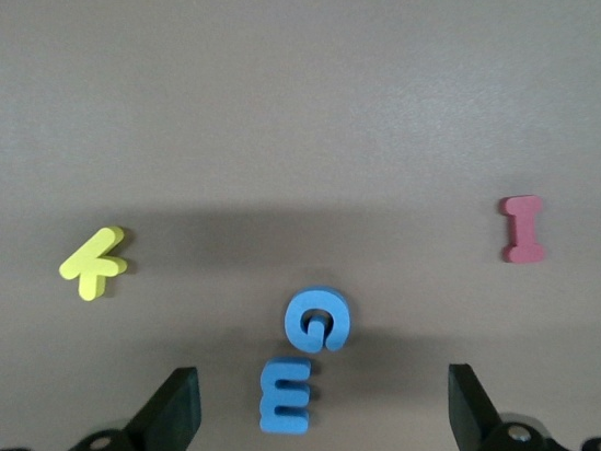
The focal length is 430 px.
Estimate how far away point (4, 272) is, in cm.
20.6
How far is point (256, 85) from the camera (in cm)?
19.8
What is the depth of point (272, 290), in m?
0.208
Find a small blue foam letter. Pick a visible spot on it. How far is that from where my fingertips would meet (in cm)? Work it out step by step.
Where the fingertips would meet: pixel (324, 372), depth: about 16.4 cm
Small blue foam letter: pixel (322, 331), depth: about 20.2 cm
Forward = object depth - fingertip depth = 20.2 - 16.4 = 3.8 cm
Right of the fingertips: about -0.4 cm
Down from the fingertips: about -0.6 cm
Total distance = sqrt(forward^2 + right^2 + down^2) = sqrt(3.8^2 + (-0.4)^2 + (-0.6)^2) = 3.9 cm
